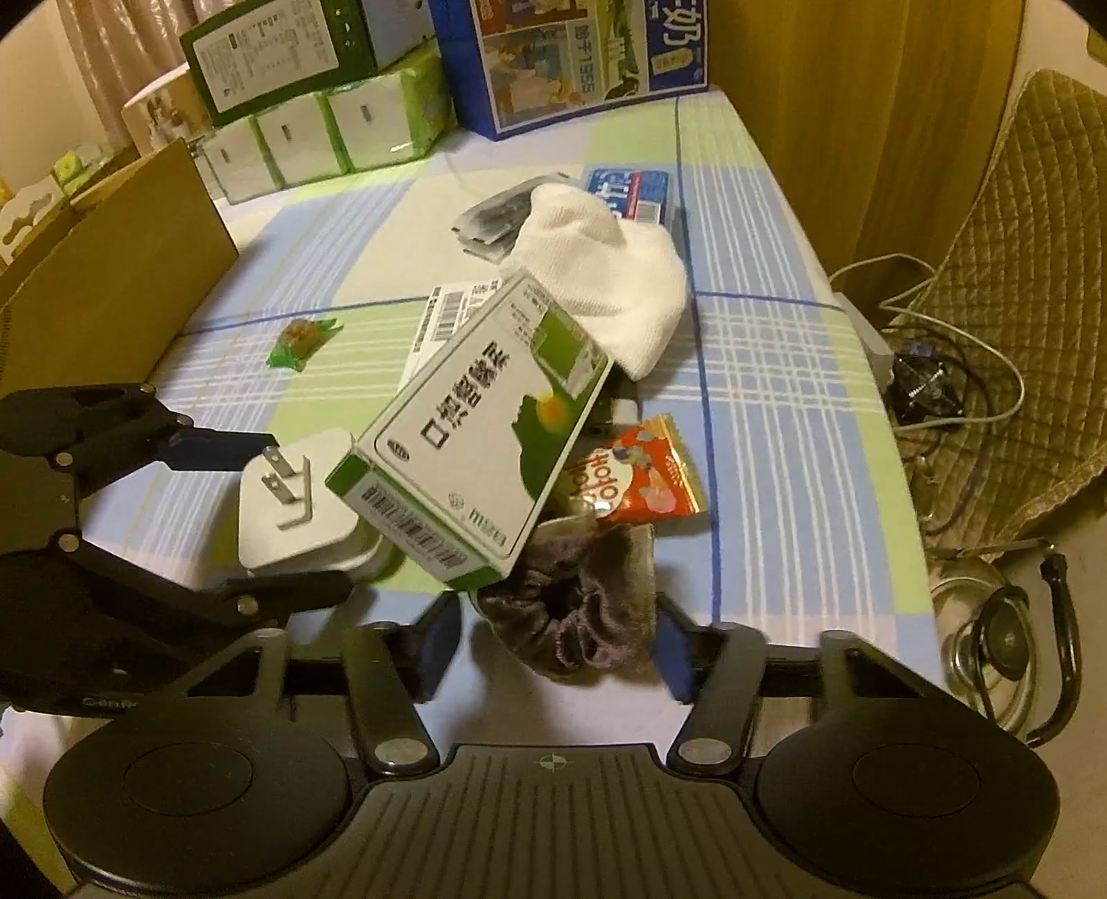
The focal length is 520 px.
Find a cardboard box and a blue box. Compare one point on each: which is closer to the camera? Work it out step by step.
Cardboard box: pixel (455, 469), depth ≈ 14.1 cm
Blue box: pixel (524, 63), depth ≈ 35.6 cm
Comparison: 14.1 < 35.6
Closer to the camera: cardboard box
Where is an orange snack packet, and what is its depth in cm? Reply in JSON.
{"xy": [640, 478], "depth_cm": 18.0}
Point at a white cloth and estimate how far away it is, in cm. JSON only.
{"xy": [613, 272], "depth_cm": 22.5}
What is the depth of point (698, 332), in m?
0.248
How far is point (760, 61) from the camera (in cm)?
44.4
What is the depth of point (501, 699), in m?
0.165
